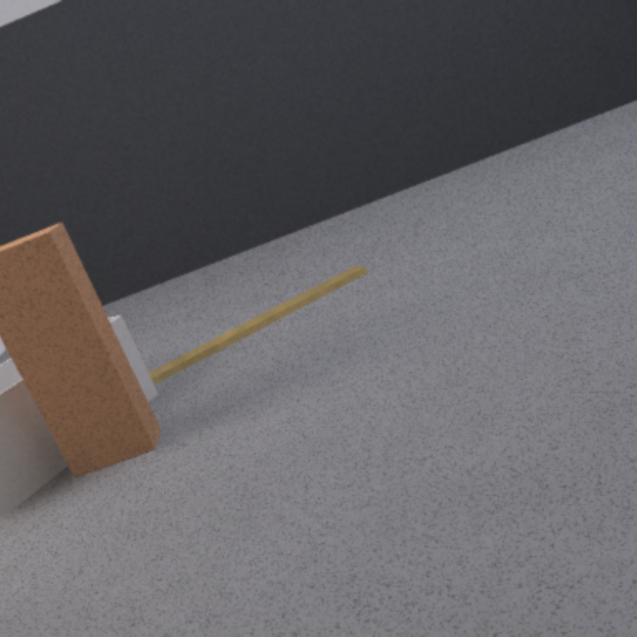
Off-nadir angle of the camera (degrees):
72°
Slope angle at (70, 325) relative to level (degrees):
90°
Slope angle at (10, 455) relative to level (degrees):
90°
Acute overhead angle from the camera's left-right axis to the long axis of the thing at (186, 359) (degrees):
29°
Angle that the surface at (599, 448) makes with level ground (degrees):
0°
